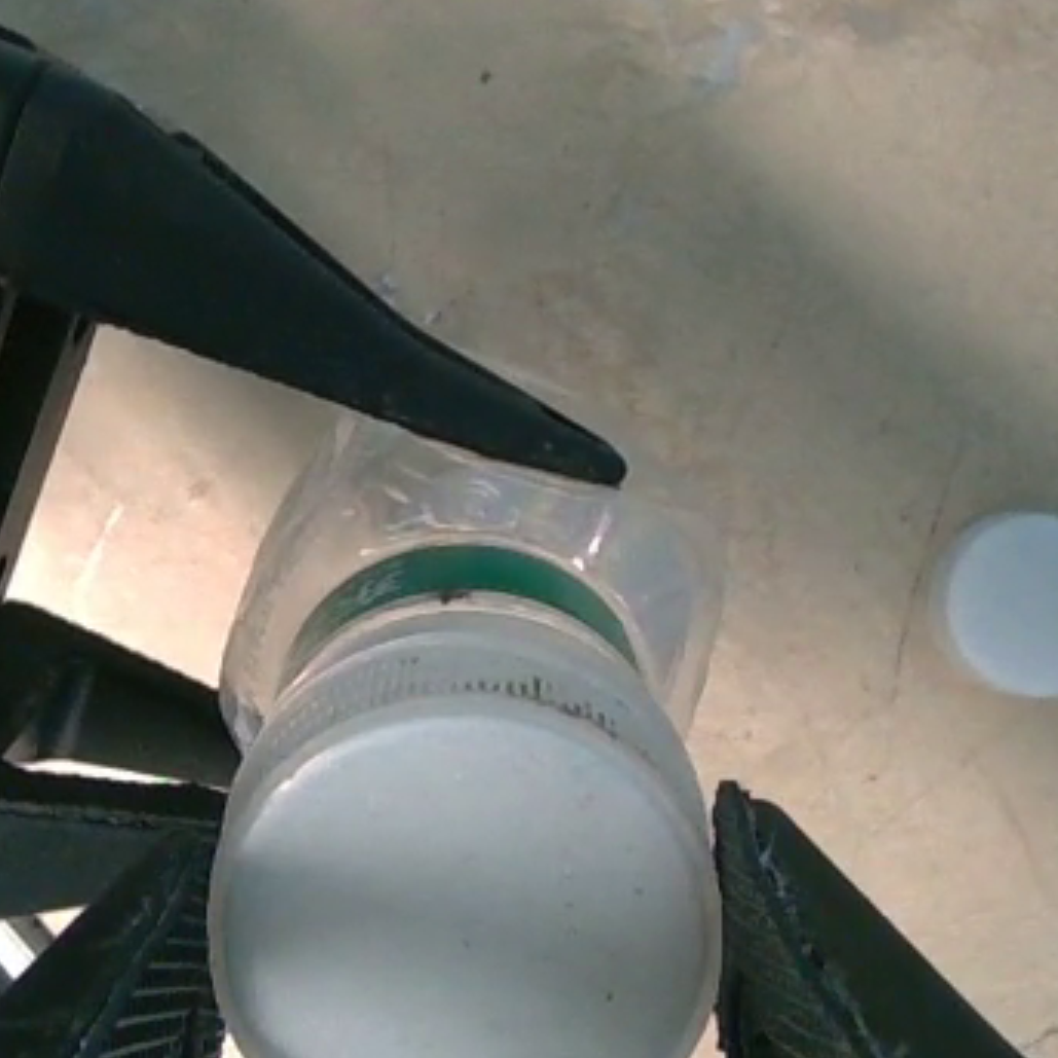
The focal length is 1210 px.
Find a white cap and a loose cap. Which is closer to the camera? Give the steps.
White cap: pixel (470, 939), depth ≈ 8.8 cm
Loose cap: pixel (1031, 603), depth ≈ 25.8 cm
Compare the depths: 8.8 < 25.8
Closer: white cap
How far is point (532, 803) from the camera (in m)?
0.086
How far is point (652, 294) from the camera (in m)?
0.281
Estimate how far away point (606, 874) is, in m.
0.086
